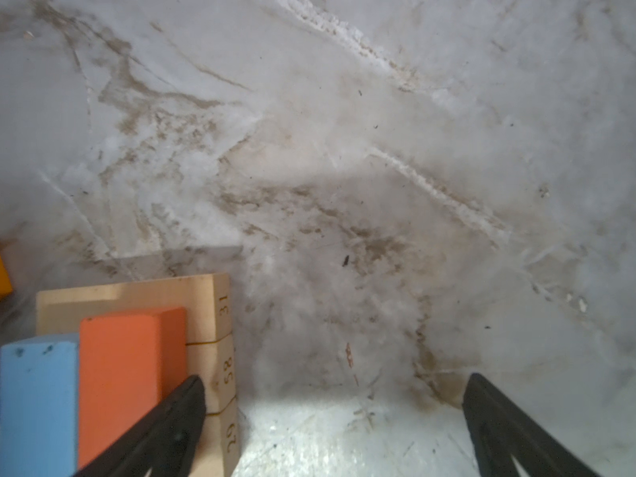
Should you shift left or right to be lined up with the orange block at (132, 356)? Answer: left
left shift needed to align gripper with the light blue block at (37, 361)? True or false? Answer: true
